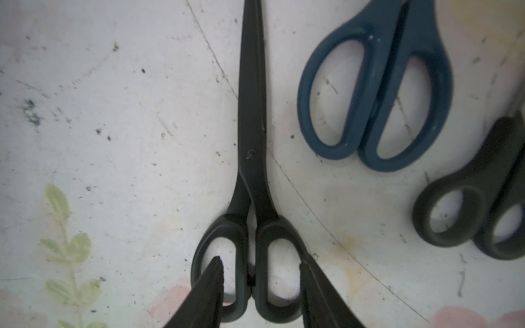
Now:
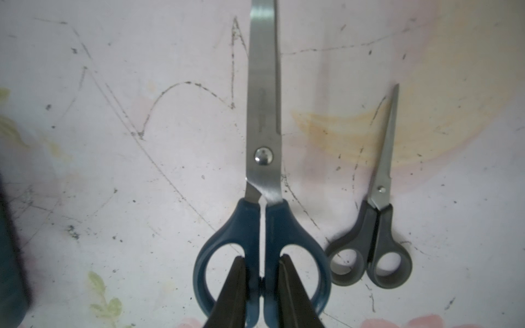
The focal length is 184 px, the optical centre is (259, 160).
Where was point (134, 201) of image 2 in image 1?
[143, 70]
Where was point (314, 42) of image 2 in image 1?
out of view
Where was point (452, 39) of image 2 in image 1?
out of view
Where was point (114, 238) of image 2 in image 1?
[98, 132]
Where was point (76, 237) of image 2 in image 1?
[36, 122]
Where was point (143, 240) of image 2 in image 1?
[145, 142]
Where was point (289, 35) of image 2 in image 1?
out of view
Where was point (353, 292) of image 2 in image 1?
[439, 262]
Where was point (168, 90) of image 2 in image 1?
out of view
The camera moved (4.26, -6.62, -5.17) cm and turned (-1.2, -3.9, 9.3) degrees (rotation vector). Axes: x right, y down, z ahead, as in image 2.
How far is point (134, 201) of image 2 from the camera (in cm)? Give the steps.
Match in image 1: (143, 70)
Lens distortion: small, but non-square pixels can throw off triangulation
Estimated depth ~ 15.0 cm
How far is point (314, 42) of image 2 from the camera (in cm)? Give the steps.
Match in image 1: out of view, so can't triangulate
Estimated depth ~ 11.1 cm
